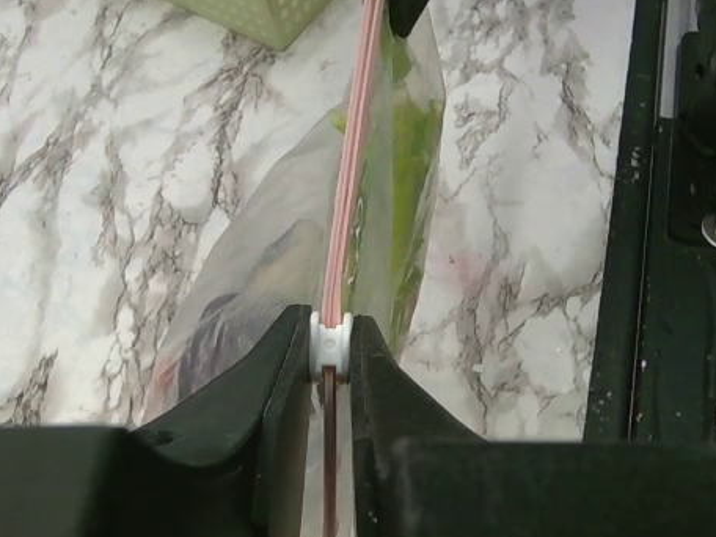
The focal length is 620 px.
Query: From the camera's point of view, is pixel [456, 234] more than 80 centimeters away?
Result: No
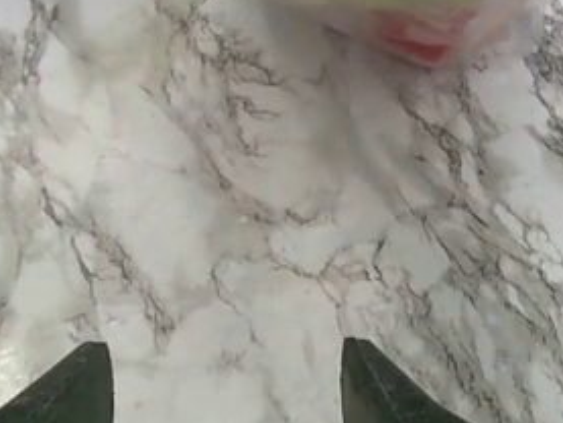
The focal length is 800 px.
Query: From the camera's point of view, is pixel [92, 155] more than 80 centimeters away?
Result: No
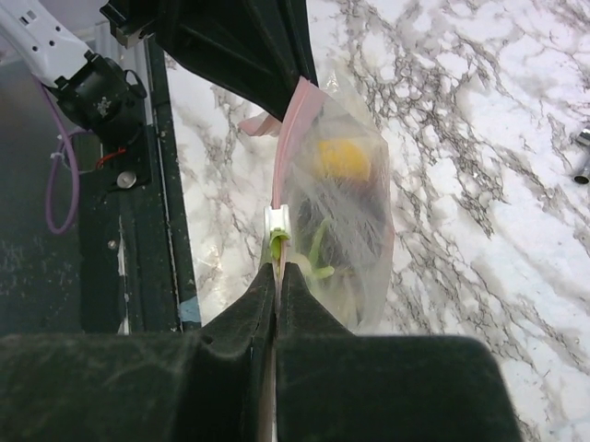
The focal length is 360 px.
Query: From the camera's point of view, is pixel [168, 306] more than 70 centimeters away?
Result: No
